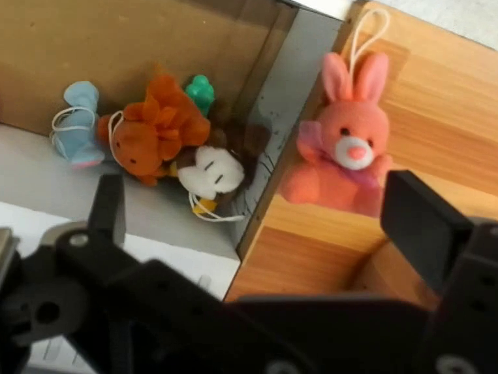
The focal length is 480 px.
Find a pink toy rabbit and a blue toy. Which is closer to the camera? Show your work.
Pink toy rabbit: pixel (336, 180), depth ≈ 22.6 cm
Blue toy: pixel (75, 119), depth ≈ 31.6 cm
Compare the depths: 22.6 < 31.6
Closer to the camera: pink toy rabbit
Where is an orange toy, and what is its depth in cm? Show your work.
Position in the image: (159, 124)
Edge pixels: (116, 161), (190, 98)
Span in the image = √((190 - 116)² + (161 - 98)²) = 97 px
True span ≈ 6.0 cm
Depth = focal length · true span / span in the image = 480 · 6.0 / 97 = 29.7 cm
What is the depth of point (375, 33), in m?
0.24
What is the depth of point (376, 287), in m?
0.27
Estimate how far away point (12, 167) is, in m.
0.28
